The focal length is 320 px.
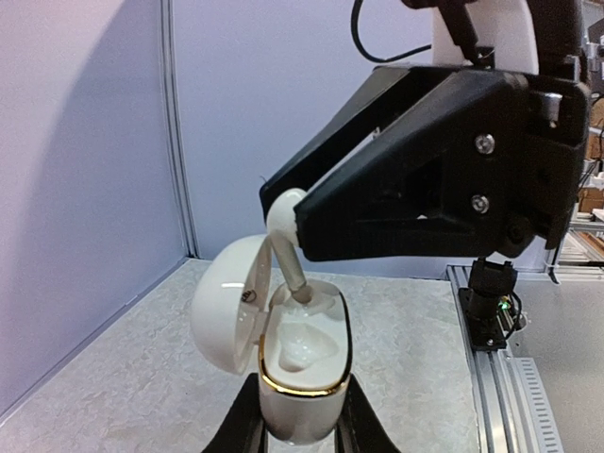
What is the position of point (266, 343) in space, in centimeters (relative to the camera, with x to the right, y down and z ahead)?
(-0.8, 2.9, 7.3)

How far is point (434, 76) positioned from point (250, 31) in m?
0.732

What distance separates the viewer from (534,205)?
0.311ft

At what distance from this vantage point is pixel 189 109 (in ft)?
2.652

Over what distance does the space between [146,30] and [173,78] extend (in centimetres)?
15.9

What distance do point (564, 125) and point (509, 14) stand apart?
0.047 meters

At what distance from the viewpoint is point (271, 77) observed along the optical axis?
717 millimetres

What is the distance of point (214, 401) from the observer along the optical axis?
42.4 cm

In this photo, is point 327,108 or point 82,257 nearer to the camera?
point 82,257

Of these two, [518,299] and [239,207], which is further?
[239,207]

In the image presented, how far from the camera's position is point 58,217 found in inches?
19.91

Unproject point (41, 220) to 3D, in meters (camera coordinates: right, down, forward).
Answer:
(-0.480, -0.003, 0.465)

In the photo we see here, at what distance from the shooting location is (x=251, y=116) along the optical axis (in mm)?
766

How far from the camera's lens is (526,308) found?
0.558 meters

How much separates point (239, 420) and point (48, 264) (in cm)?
62.4

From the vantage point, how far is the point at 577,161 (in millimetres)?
77

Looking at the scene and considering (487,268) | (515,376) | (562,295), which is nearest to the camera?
(515,376)

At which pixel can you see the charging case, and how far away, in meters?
(302,377), 0.063 meters
